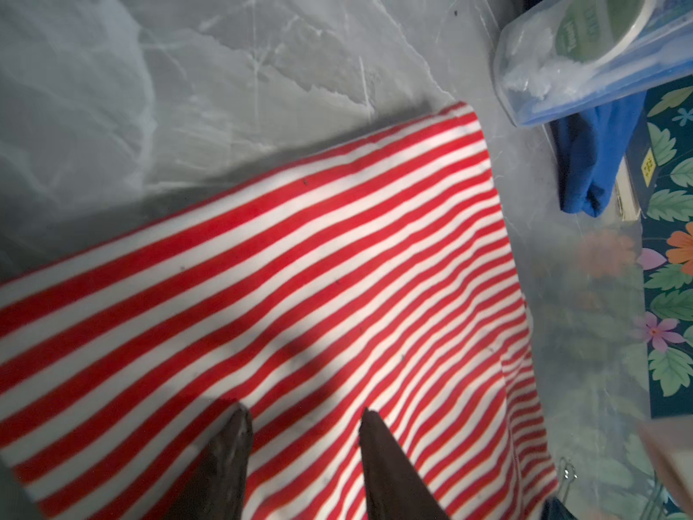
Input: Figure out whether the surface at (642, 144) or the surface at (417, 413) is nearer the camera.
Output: surface at (417, 413)
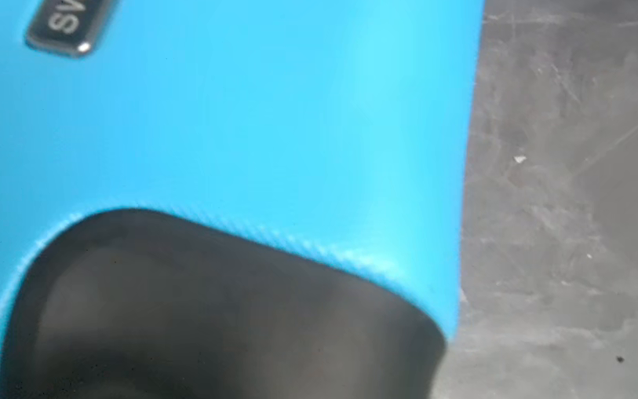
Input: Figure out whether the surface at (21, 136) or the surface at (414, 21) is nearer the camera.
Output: surface at (21, 136)
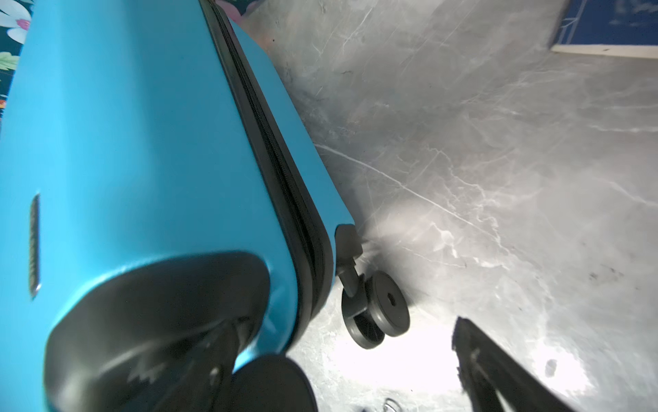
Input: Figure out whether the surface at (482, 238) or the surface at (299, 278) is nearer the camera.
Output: surface at (299, 278)
